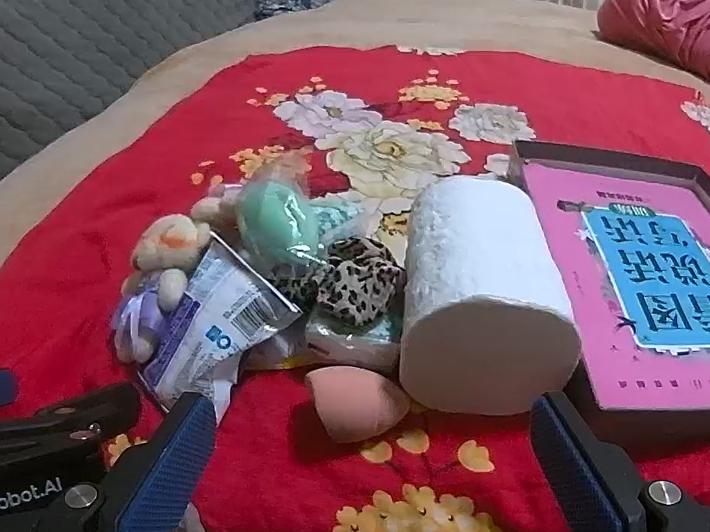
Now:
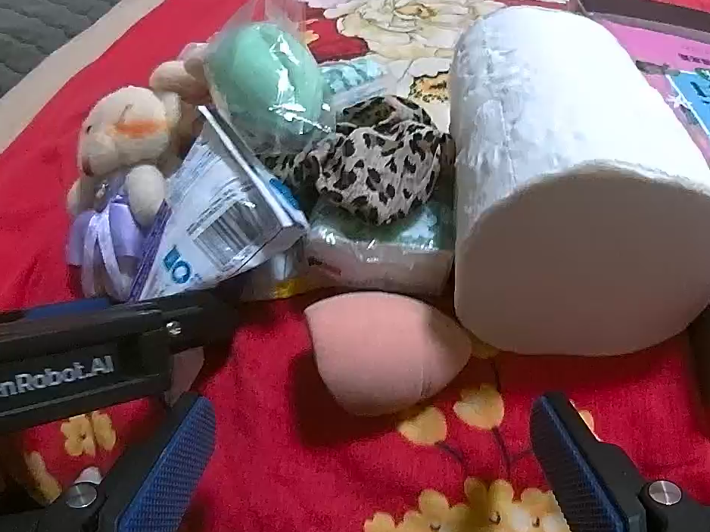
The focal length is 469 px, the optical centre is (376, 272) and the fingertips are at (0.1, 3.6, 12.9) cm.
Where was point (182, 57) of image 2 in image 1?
[216, 196]
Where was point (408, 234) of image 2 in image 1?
[373, 332]
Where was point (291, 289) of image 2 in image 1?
[293, 363]
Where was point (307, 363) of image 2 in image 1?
[307, 409]
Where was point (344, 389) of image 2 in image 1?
[332, 425]
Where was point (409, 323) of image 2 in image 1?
[371, 387]
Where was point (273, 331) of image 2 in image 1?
[281, 389]
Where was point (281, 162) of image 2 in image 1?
[291, 282]
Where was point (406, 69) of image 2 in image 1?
[378, 206]
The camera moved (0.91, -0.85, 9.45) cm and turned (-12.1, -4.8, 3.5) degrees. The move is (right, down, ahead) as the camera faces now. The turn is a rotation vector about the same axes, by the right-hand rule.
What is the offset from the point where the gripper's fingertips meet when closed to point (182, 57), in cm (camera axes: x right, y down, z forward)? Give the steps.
Same point in image 1: (216, 196)
Lens distortion: too large to triangulate
Depth by eye: about 19.8 cm
Right of the camera: about -9.5 cm
Down from the camera: about -10.5 cm
Offset = (right, down, depth) - fingertips = (-9.5, -10.5, 19.8) - (0.1, 3.6, 12.9) = (-9.6, -14.1, 6.9) cm
Between the fingers? no
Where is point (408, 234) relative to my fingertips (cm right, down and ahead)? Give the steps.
Same point in image 1: (373, 332)
Lens distortion: small
Corrected for the turn = (373, 332) rotated by (12.1, 4.8, -3.5) degrees = (413, 231)
Disparity in x = 413 - 408 = 5 px, too small to triangulate
Depth by eye: about 15.7 cm
Right of the camera = (x - centre x) * depth / focal length = (408 - 376) * 15.7 / 469 = 1.1 cm
Down from the camera = (y - centre y) * depth / focal length = (234 - 272) * 15.7 / 469 = -1.3 cm
Offset = (right, down, depth) - fingertips = (1.1, -1.3, 15.7) - (0.1, 3.6, 12.9) = (1.0, -4.9, 2.8) cm
Between the fingers? no
